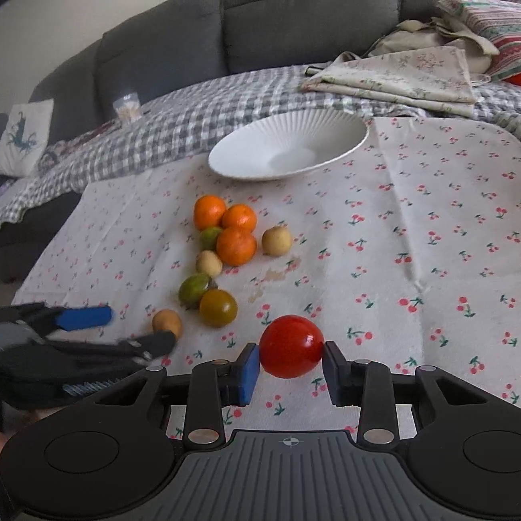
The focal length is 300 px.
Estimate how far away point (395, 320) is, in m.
0.21
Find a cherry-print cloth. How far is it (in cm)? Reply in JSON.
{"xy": [439, 247], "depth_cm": 24.2}
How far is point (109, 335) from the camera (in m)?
0.25
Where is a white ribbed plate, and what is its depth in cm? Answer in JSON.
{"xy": [290, 143], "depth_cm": 41.8}
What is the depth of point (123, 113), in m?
0.60
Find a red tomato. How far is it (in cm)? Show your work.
Position in the image: (292, 342)
Edges: (285, 378), (296, 315)
Span in pixels = √((296 − 285)² + (378 − 315)²) = 64 px
Actual span ≈ 3.1 cm
Distance = focal length × actual span ÷ span in pixels = 300 × 3.1 ÷ 64 = 14.5 cm
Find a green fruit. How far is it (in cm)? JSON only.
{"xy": [194, 286], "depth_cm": 24.2}
